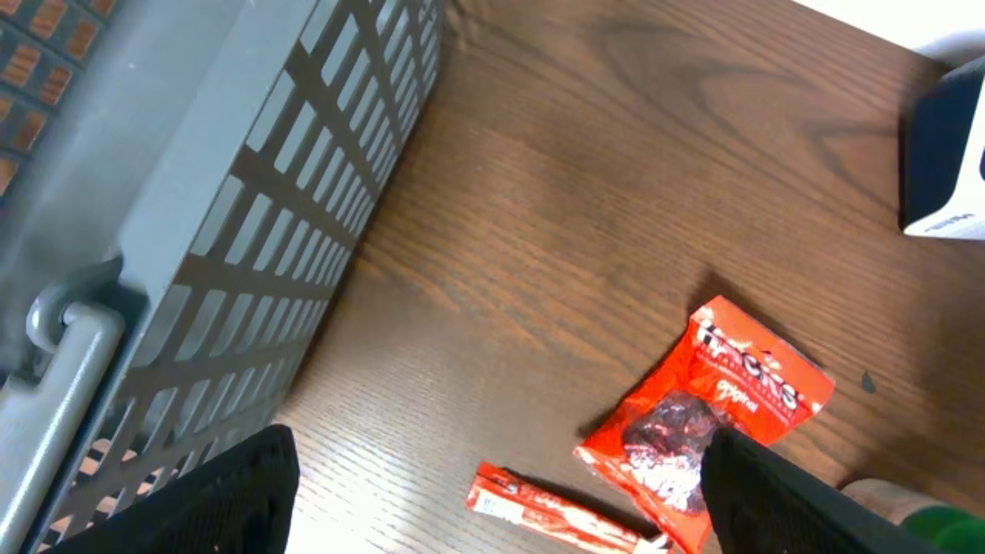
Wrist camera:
In a left-right mirrored copy of this photo, which side shows the red snack bag at pixel 733,377, right or left?
Left
If the arm reached for the image centre instead of the grey plastic basket at pixel 196,186, which way would it be off from the grey plastic basket at pixel 196,186, left or right?
Right
